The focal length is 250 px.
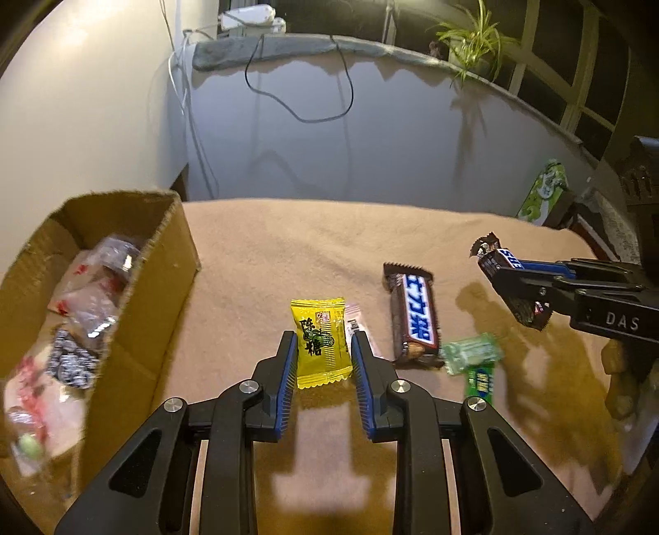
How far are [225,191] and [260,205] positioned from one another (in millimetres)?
498

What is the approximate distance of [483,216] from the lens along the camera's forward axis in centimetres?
27.4

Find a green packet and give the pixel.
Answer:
[544, 189]

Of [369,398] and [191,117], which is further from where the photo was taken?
[191,117]

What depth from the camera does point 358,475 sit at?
0.334 feet

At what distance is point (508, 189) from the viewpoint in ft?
2.27

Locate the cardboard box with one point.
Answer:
[124,288]

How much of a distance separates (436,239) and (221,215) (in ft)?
0.69

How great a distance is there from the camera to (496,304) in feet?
0.61

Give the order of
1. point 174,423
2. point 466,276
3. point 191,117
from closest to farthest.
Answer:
1. point 174,423
2. point 466,276
3. point 191,117

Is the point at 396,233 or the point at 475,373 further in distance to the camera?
the point at 396,233

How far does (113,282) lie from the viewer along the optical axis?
0.409 ft

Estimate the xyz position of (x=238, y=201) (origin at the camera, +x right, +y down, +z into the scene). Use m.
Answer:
(-0.085, -0.070, 0.234)

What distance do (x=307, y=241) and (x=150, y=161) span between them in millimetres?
412

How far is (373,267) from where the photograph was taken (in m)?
0.20

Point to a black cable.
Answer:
[313,121]

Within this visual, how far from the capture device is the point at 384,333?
0.16 metres

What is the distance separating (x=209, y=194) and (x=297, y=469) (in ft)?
2.33

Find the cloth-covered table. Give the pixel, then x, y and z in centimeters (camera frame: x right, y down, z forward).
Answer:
[288,247], at (-2.9, -2.0, 20.1)

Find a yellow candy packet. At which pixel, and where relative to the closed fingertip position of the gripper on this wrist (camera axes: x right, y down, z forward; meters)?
(319, 344), offset (-0.002, -0.002, -0.016)

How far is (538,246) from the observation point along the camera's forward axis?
0.833 ft

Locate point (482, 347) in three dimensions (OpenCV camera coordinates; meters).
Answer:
(0.113, 0.054, 0.150)
